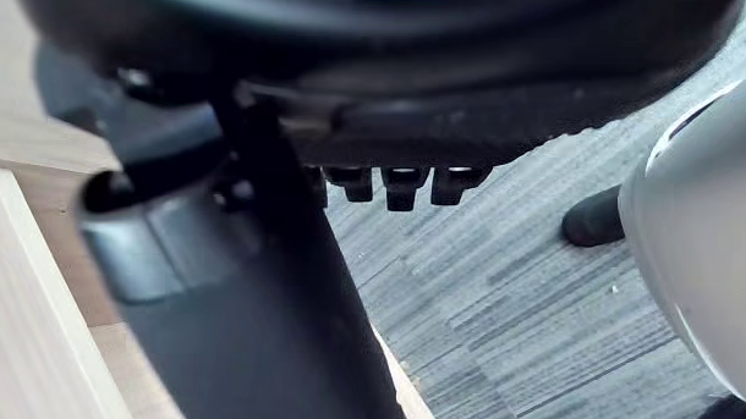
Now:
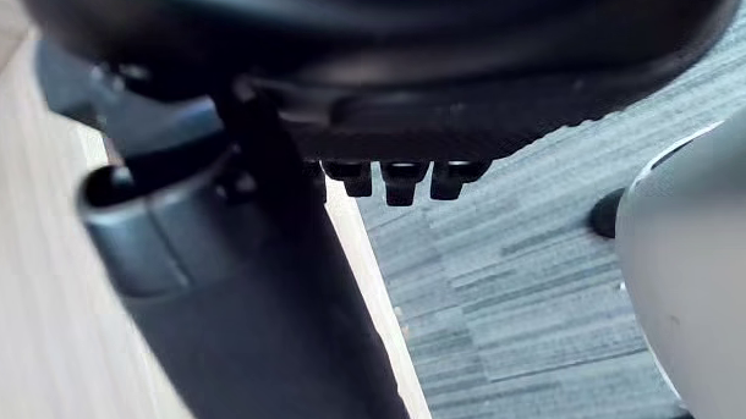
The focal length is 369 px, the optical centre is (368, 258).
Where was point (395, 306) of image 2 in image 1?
[400, 360]
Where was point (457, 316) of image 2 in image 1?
[465, 356]
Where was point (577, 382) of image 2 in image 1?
[603, 396]
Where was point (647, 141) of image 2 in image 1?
[592, 148]
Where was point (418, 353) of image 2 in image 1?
[437, 403]
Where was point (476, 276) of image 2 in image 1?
[472, 312]
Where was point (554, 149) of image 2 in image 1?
[509, 176]
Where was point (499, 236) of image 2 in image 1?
[482, 267]
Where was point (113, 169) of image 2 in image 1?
on the gripper
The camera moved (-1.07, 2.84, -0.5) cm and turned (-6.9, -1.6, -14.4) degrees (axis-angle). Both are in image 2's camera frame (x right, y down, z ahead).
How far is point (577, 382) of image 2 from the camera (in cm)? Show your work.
In image 1: (603, 396)
Lens distortion: small
Corrected for the turn = (603, 396) rotated by (6.9, 1.6, 14.4) degrees = (571, 402)
Parallax in y = 402 − 382 = 20 px
Pixels from centre = 402 − 258 = 144 px
Depth = (focal length × move down − pixels from centre × move ahead) ÷ parallax = (369 × 2.84 − 144 × (-0.5)) ÷ 20 = (1047.96 − (-72)) ÷ 20 = 1119.96 ÷ 20 = 56.0 cm
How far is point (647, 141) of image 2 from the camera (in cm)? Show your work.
In image 1: (592, 148)
Lens distortion: small
Corrected for the turn = (592, 148) rotated by (6.9, 1.6, 14.4) degrees = (642, 161)
Parallax in y = 161 − 141 = 20 px
Pixels from centre = 161 − 258 = -97 px
Depth = (focal length × move down − pixels from centre × move ahead) ÷ parallax = (369 × 2.84 − (-97) × (-0.5)) ÷ 20 = (1047.96 − 48.5) ÷ 20 = 999.46 ÷ 20 = 50.0 cm
